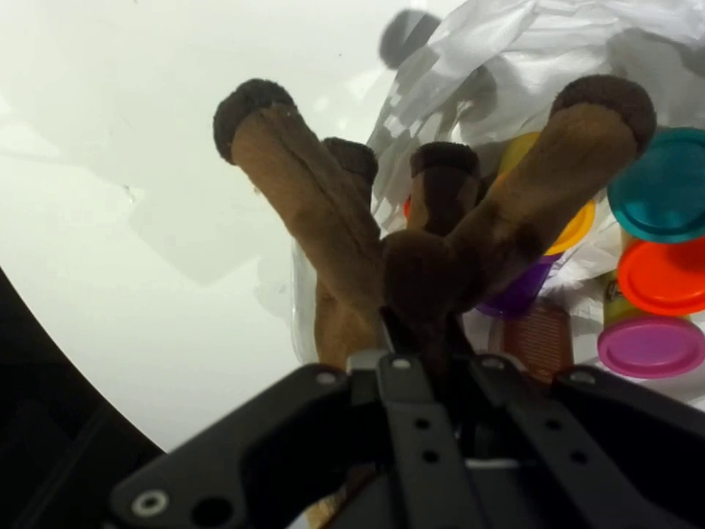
Relative to the camera, the spot at pixel <47, 198> is deeper than the spot at pixel <407, 131> by 162 millimetres.
In this photo, of the spot at pixel <499, 122> and the spot at pixel <17, 473>, the more distant one is the spot at pixel <17, 473>.
The range from the camera to the spot at pixel <29, 218> is 452 millimetres.
Between the spot at pixel <327, 186> and the spot at pixel <387, 139>, the greater distance from the camera belongs to the spot at pixel <387, 139>.
The spot at pixel <387, 139> lies at a distance from the spot at pixel <29, 218> of about 350 millimetres.
